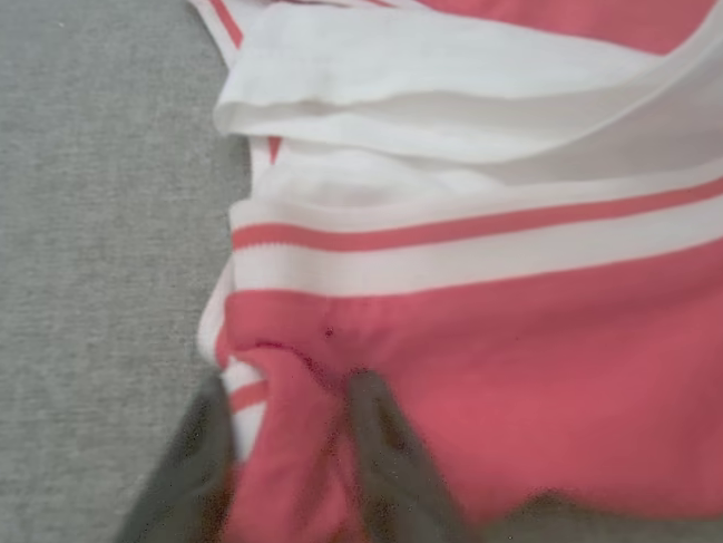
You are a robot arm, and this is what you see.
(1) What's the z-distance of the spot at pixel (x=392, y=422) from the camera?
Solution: 3.4 in.
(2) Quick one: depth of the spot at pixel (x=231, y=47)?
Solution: 5.9 in.
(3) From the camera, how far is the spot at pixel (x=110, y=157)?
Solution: 5.0 in.
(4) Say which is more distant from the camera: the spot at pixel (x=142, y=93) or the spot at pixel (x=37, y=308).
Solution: The spot at pixel (x=142, y=93).
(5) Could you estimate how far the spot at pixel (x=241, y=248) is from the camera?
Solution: 4.0 in.
